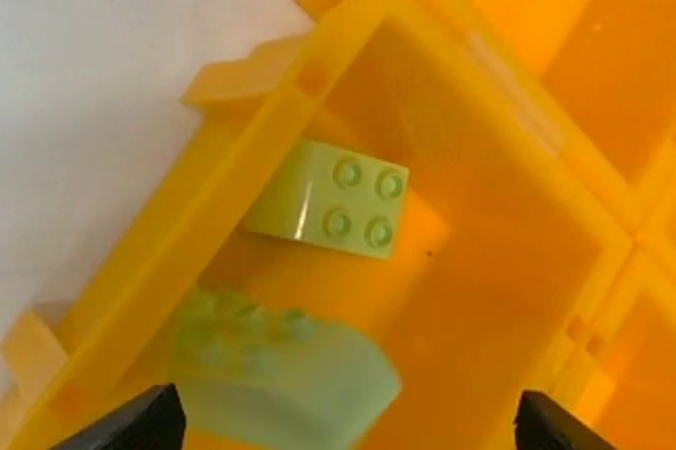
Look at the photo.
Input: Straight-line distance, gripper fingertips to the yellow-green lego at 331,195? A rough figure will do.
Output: My estimate: 12 cm.
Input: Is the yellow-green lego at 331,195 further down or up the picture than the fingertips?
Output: In the picture, the yellow-green lego at 331,195 appears further up.
